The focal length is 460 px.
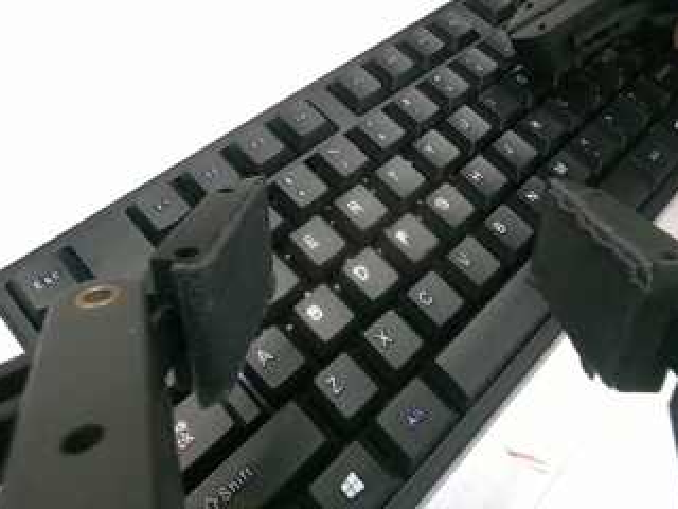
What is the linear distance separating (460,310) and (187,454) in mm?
84

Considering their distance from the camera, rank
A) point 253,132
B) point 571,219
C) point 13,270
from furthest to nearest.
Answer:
point 253,132, point 13,270, point 571,219

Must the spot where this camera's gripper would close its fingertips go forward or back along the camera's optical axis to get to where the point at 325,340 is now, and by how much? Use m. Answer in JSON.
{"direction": "forward", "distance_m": 0.024}

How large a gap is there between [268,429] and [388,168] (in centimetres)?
9.1

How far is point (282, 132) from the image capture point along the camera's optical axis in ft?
0.545

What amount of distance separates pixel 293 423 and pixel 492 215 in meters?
0.091

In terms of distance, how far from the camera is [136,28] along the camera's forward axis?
213mm

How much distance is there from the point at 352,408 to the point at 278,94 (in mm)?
136

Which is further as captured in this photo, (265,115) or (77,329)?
(265,115)

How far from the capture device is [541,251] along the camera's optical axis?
0.342ft

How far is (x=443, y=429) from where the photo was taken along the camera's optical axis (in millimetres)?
123

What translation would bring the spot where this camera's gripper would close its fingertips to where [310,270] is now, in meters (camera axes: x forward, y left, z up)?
(0.035, 0.021, -0.009)

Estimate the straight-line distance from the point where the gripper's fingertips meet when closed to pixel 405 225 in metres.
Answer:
0.043

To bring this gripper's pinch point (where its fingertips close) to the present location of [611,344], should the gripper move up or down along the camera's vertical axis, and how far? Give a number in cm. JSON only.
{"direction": "down", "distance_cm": 2.1}

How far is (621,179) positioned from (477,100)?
0.062 metres

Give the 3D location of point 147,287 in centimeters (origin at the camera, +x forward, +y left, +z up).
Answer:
(8.2, 3.3, -0.6)

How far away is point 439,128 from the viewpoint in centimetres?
17.1

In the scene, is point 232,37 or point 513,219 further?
point 232,37

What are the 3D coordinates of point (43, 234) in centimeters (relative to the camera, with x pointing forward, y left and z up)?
(16.3, 10.0, 0.7)

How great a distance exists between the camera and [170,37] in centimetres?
21.1

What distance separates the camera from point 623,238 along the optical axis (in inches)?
3.09

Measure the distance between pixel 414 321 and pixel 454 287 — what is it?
0.018 m

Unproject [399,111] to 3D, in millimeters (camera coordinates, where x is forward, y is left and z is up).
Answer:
(171, -23, 54)

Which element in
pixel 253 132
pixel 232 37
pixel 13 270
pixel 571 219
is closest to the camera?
pixel 571 219

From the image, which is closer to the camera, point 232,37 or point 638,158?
point 638,158

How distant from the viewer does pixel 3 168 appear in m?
0.174

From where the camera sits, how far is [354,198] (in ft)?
0.498
